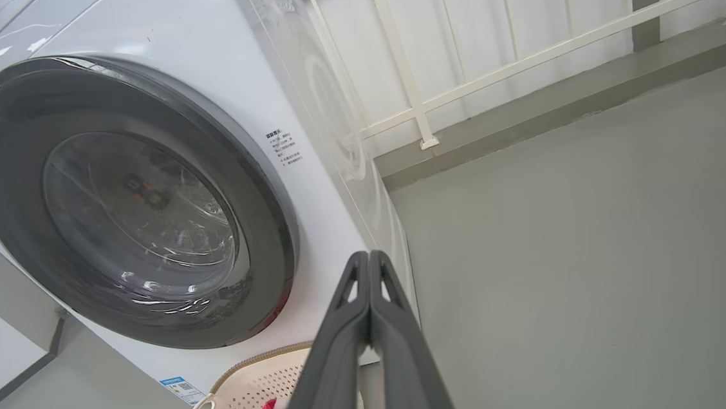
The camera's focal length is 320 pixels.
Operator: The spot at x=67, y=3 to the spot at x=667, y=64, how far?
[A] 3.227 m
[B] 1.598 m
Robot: B
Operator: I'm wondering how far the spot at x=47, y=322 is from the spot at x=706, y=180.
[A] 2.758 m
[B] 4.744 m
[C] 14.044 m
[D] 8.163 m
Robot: A
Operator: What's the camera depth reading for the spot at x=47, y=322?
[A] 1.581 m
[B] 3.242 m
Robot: A
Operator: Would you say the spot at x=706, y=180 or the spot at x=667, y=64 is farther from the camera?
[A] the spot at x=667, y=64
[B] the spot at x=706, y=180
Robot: A
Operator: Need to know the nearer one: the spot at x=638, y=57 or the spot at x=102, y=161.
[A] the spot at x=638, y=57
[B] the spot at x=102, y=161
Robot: B
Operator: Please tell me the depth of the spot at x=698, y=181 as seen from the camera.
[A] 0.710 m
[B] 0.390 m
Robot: A
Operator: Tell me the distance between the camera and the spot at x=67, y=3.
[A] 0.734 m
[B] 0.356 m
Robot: B
